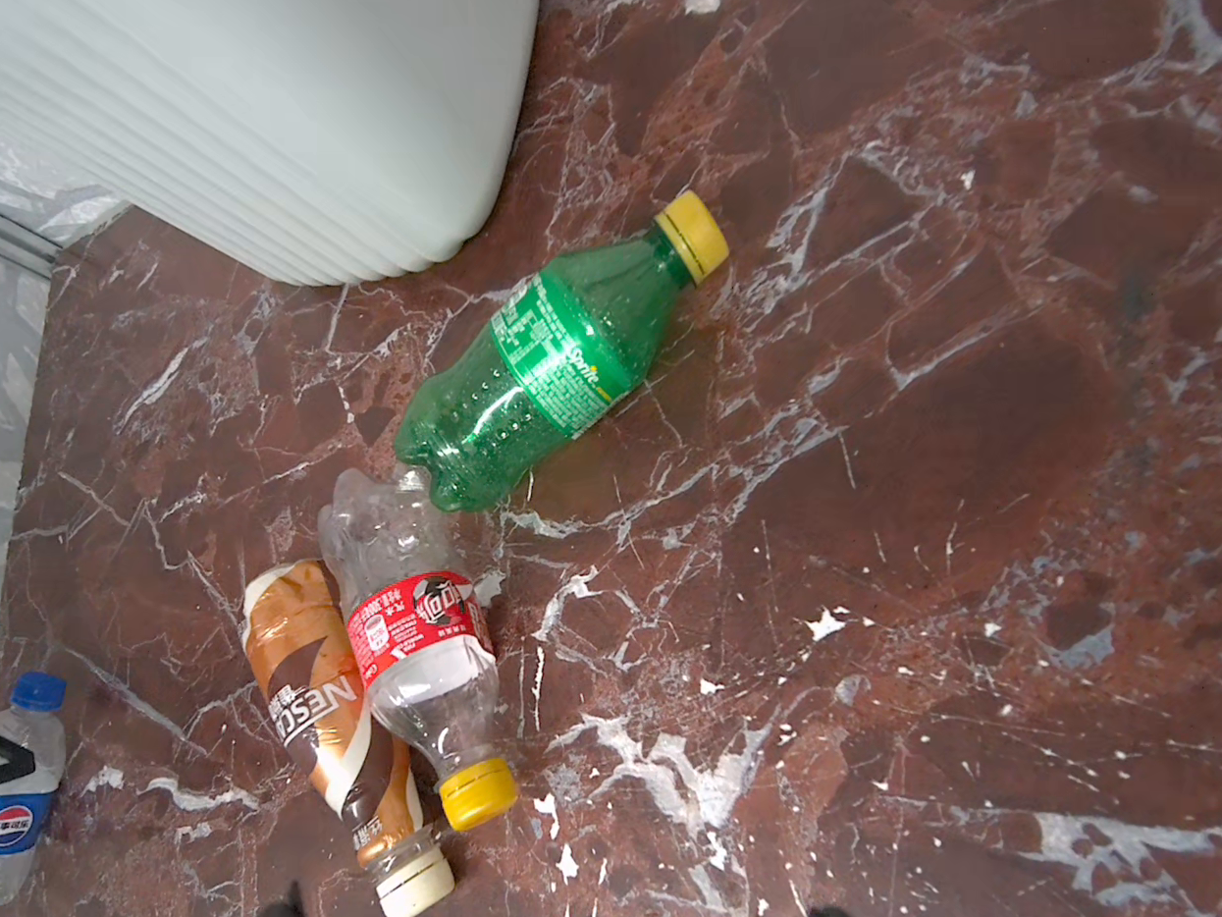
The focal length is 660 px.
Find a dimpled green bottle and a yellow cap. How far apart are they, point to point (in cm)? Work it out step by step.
Dimpled green bottle: pixel (564, 350), depth ≈ 26.3 cm
Yellow cap: pixel (689, 227), depth ≈ 25.8 cm
Gap in the image plane ≈ 6.5 cm
Depth gap = 26.3 - 25.8 = 0.5 cm
Distance = √(gap in the image plane² + depth gap²) = √(6.5² + 0.5²) = 6.5 cm
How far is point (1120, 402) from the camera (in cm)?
21.5
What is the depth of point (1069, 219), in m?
0.231
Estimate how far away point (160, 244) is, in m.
0.566
